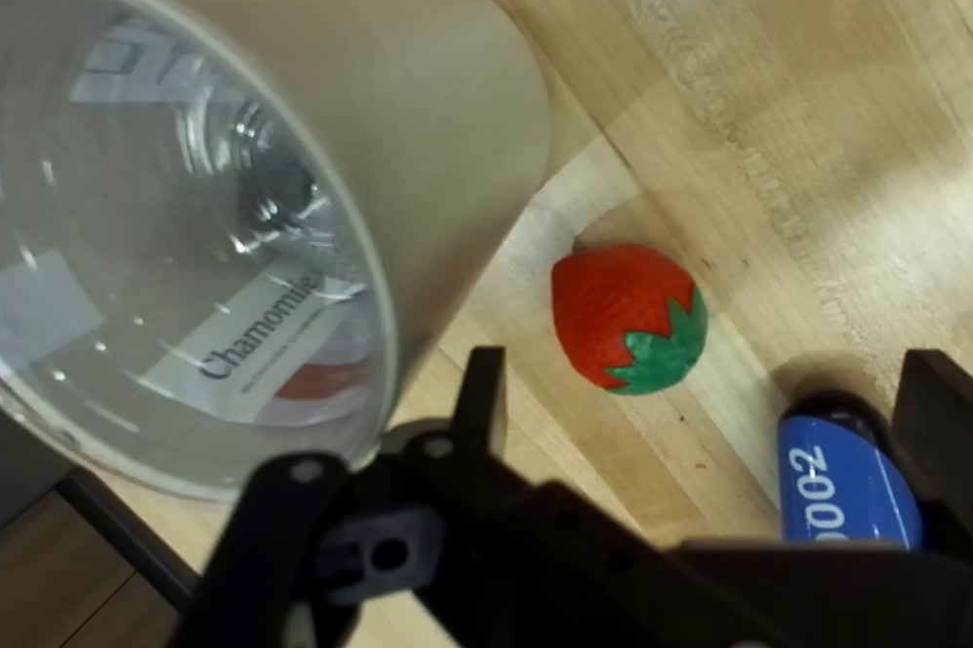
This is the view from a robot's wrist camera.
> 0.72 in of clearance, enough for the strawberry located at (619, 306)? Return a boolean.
false
